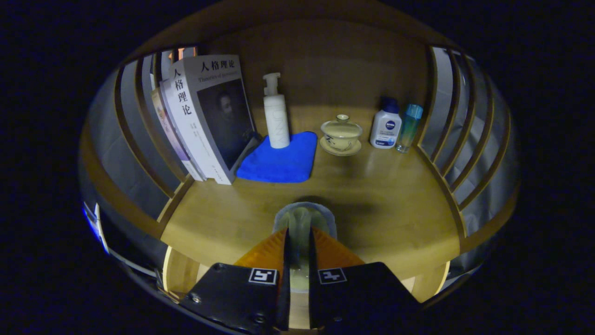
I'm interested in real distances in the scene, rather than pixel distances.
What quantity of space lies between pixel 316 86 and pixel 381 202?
277 mm

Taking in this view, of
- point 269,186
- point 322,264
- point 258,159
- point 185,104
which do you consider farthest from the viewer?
point 258,159

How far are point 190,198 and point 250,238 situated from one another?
0.551ft

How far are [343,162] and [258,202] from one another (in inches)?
6.99

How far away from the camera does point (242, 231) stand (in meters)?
0.183

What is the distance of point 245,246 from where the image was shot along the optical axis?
0.164 m

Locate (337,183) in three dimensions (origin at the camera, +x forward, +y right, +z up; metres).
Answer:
(0.244, 0.059, -0.025)

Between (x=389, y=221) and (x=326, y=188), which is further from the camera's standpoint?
(x=326, y=188)

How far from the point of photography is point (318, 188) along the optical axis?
238 millimetres

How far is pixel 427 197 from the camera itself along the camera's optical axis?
0.192 meters

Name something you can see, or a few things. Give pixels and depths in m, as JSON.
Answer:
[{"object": "white pump bottle", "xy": [275, 117], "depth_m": 0.281}, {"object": "countertop stand leaning books", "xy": [204, 117], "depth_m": 0.173}, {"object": "saucer", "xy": [346, 153], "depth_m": 0.281}, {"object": "white lotion bottle", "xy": [386, 125], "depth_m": 0.264}, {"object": "blue cloth", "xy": [279, 160], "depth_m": 0.276}, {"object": "blue-green bottle", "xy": [409, 127], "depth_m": 0.248}]

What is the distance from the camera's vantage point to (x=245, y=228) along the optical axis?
0.614 feet

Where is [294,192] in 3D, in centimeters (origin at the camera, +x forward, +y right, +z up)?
(23.6, -1.2, -4.0)

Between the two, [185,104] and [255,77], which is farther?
[255,77]

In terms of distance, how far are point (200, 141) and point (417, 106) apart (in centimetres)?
40.1

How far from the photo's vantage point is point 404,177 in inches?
9.30

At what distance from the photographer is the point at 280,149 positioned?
1.021 feet

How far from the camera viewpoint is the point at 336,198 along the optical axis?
220mm
